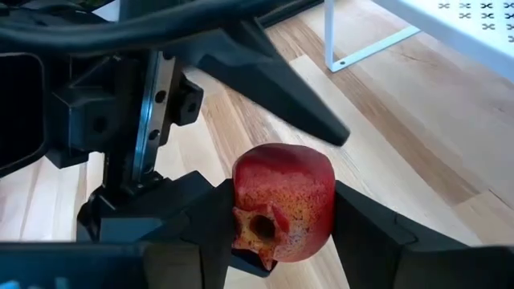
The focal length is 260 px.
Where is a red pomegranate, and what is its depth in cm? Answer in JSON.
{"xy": [283, 172], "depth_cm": 8.9}
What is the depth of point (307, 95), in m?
0.081
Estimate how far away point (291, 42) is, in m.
0.410
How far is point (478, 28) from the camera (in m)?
0.151
